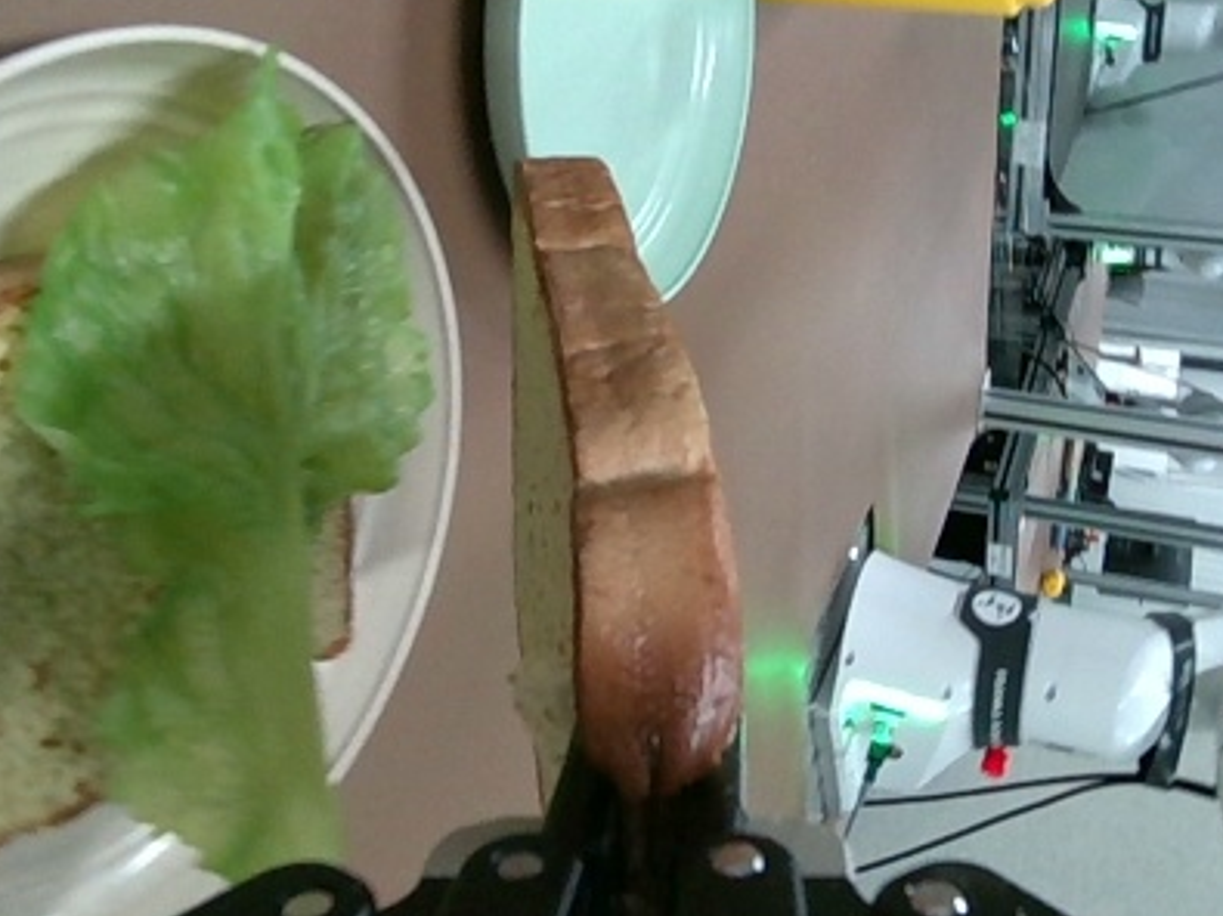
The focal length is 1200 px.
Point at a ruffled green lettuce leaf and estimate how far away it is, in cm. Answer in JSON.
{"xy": [227, 456], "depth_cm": 23.5}
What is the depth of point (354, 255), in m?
0.29
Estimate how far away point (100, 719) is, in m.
0.23
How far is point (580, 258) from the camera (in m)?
0.17
